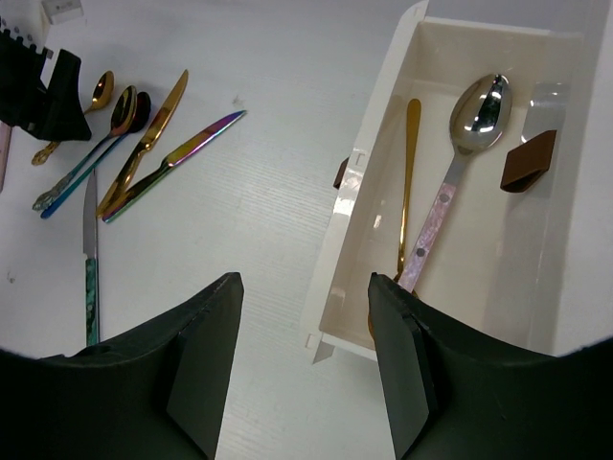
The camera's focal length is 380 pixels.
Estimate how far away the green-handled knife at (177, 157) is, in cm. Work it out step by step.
Actual size ≈ 20.4 cm
Opposite edges: (102, 217), (233, 113)
Size in pixels = √((233 − 102)² + (217 − 113)²) = 167 px
Depth = focal length × actual size / size in pixels = 380 × 20.4 / 167 = 46.4 cm
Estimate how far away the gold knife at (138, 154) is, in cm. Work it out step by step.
Actual size ≈ 20.4 cm
Opposite edges: (100, 215), (187, 79)
Size in pixels = √((187 − 100)² + (215 − 79)²) = 161 px
Depth = focal length × actual size / size in pixels = 380 × 20.4 / 161 = 48.1 cm
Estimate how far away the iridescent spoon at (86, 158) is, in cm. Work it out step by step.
Actual size ≈ 18.0 cm
Opposite edges: (48, 206), (136, 97)
Size in pixels = √((136 − 48)² + (206 − 97)²) = 140 px
Depth = focal length × actual size / size in pixels = 380 × 18.0 / 140 = 48.9 cm
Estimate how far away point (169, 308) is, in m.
0.41
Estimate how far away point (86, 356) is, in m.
0.07
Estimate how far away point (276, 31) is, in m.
0.48
